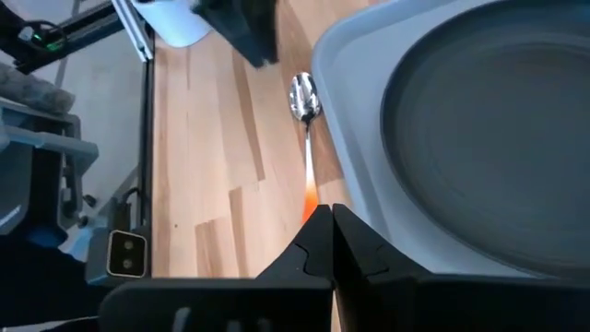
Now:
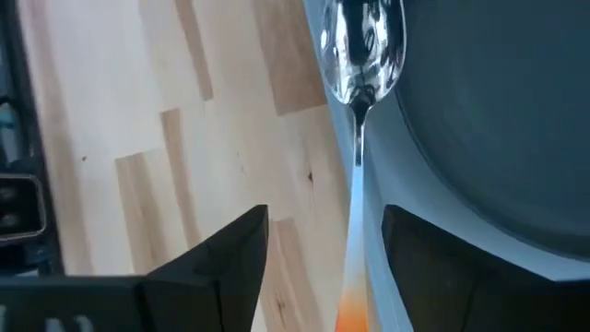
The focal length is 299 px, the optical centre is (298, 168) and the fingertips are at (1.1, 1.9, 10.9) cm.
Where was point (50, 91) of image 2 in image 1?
[161, 183]
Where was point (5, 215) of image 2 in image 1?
[124, 260]
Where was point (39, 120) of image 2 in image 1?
[152, 201]
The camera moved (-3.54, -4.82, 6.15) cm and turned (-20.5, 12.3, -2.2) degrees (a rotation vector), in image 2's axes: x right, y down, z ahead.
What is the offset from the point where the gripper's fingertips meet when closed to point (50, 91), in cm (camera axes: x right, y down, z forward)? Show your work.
Match in image 1: (161, 183)
Lens distortion: small
Corrected for the turn = (161, 183) rotated by (20.5, -12.3, 2.2) degrees = (64, 59)
Parallax in y = 59 - 91 = -32 px
Pixels from centre = 59 - 168 = -109 px
Depth = (focal length * move down - pixels from centre * move ahead) / parallax = (299 * (-4.82) - (-109) * 6.15) / (-32) = (-1441.18 - (-670.35)) / (-32) = -770.83 / (-32) = 24.1 cm
Right of the camera: about -20.3 cm
Down from the camera: about -6.3 cm
From the fingertips = (right, down, depth) - fingertips = (-20.3, -6.3, 24.1) - (1.1, 1.9, 10.9) = (-21.4, -8.2, 13.2) cm
Would closing now pinch that exact spot? no
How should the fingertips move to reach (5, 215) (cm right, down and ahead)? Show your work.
Match in image 1: (124, 260)
Lens distortion: small
Corrected for the turn = (124, 260) rotated by (20.5, -12.3, 2.2) degrees = (33, 147)
Parallax in y = 147 - 215 = -68 px
Pixels from centre = 147 - 168 = -21 px
Depth = (focal length * move down - pixels from centre * move ahead) / parallax = (299 * (-4.82) - (-21) * 6.15) / (-68) = (-1441.18 - (-129.15)) / (-68) = -1312.03 / (-68) = 19.3 cm
Right of the camera: about -19.1 cm
Down from the camera: about 3.1 cm
From the fingertips = (right, down, depth) - fingertips = (-19.1, 3.1, 19.3) - (1.1, 1.9, 10.9) = (-20.2, 1.2, 8.4) cm
Would closing now pinch that exact spot? no
